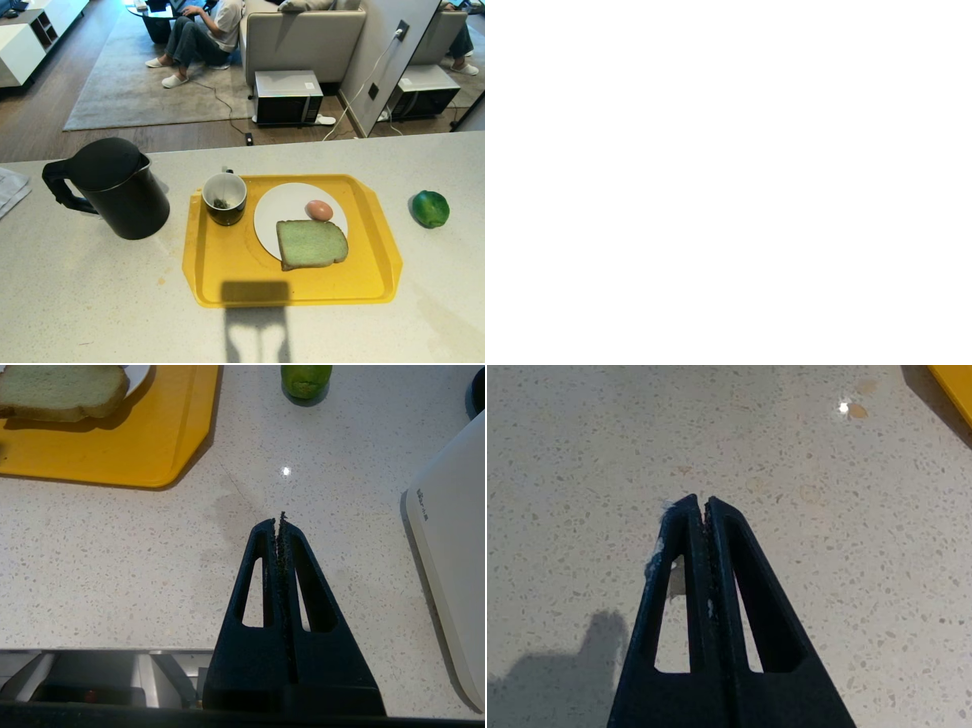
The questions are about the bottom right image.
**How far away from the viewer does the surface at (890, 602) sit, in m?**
0.330 meters

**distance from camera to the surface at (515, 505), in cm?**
32.4 centimeters

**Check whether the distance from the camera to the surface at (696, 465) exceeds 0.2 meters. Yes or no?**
yes

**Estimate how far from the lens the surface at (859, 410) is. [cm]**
38.7 centimeters

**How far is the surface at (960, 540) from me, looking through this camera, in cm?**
35.3 centimeters

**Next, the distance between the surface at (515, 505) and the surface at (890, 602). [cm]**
24.8 centimeters

